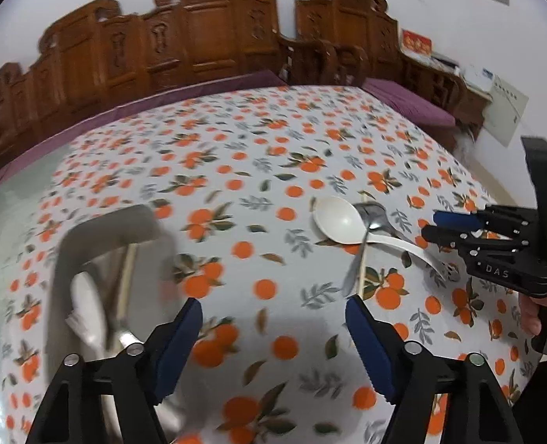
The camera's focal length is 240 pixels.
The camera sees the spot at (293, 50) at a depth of 854 mm.
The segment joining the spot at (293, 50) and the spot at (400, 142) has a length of 753 mm.
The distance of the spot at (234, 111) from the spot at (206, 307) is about 419 mm.
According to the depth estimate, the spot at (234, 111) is 477 mm from the camera.
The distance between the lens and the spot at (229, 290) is 213 mm.
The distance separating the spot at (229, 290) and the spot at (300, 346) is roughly 81 mm.
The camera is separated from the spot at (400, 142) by 416 mm.
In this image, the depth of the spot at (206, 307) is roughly 201 mm.
